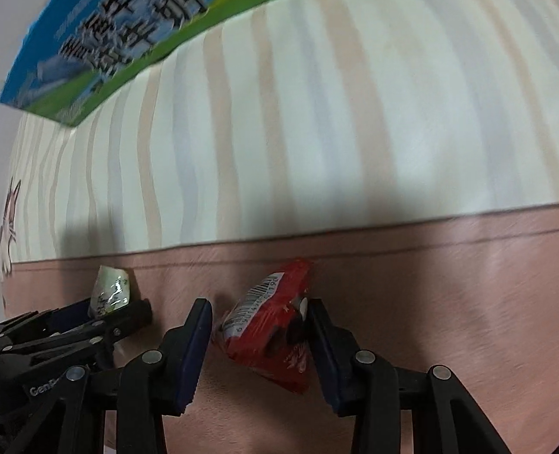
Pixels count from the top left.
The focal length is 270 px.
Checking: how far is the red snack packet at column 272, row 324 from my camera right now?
93 millimetres.
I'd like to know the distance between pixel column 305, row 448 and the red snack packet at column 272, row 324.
96 millimetres.
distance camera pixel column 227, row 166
135 millimetres.
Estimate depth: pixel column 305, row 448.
113 millimetres.
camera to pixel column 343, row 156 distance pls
113 millimetres.
